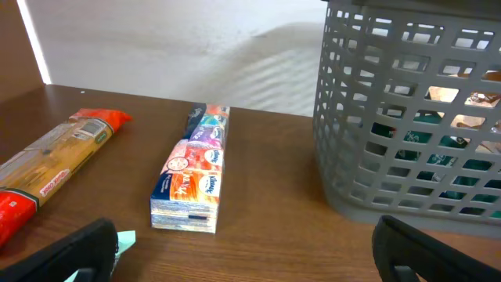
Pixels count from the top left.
| the green packet @ column 127, row 235 lateral displacement | Left by 4.6 in. |
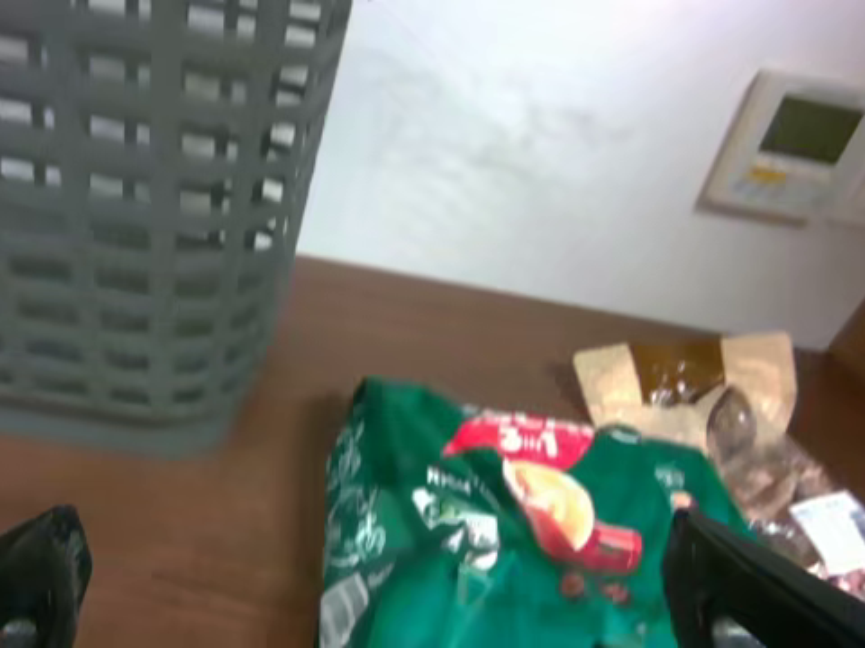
| the green bag @ column 500, row 512 lateral displacement | Right by 2.1 in. |
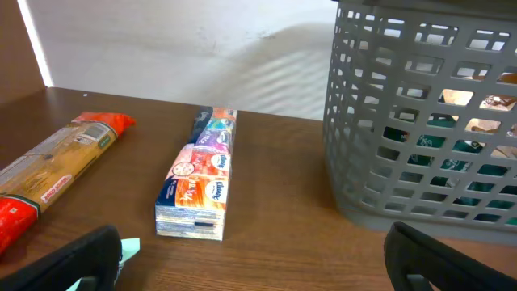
| the green packet @ column 130, row 242 lateral displacement | Left by 4.7 in. |
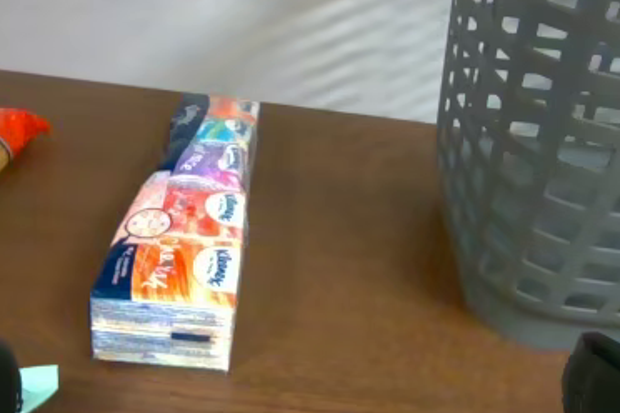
| the green packet @ column 39, row 375 lateral displacement | Left by 4.7 in. |
